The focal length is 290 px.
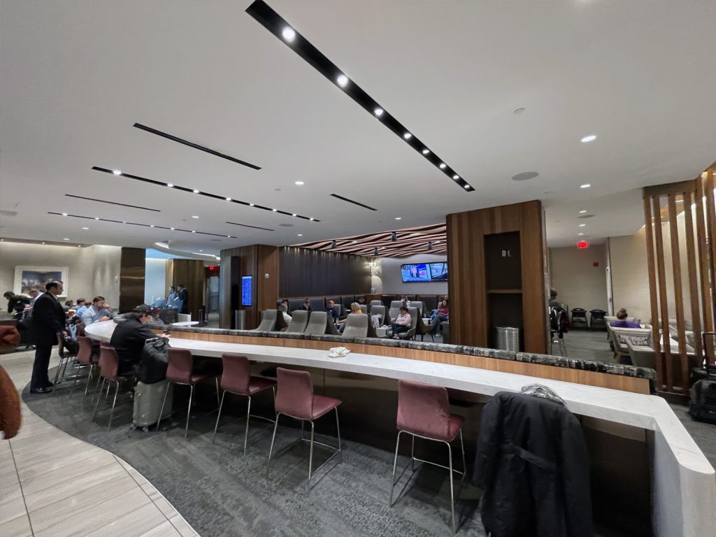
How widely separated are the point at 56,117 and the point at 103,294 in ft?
37.2

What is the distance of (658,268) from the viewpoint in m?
4.30

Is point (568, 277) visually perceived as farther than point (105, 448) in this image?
Yes

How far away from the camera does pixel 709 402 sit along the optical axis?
11.1ft

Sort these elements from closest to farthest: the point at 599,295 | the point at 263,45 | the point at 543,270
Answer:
the point at 263,45 < the point at 543,270 < the point at 599,295

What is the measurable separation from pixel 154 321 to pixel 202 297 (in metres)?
10.4

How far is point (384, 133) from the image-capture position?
273 cm

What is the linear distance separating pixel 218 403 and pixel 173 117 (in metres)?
3.31

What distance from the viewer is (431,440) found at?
2592 mm

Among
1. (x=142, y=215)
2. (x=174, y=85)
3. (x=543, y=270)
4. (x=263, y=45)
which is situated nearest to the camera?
(x=263, y=45)

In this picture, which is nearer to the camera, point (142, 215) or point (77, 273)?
point (142, 215)

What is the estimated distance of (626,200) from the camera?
5215mm

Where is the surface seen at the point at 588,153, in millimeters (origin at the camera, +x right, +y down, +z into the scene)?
(2485, -1241, 3148)

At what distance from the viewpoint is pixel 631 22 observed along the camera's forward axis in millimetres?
1560

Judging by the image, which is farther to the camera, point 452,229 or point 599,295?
point 599,295

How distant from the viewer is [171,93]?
2.13 metres

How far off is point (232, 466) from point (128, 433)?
1517mm

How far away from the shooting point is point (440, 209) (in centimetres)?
554

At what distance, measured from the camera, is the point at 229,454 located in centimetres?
271

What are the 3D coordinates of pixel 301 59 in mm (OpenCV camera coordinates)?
(-352, -1305, 1824)

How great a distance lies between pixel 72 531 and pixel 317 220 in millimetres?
5345

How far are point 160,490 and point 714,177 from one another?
24.0ft

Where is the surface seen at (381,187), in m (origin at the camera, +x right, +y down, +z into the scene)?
(0.34, -1.18, 4.24)
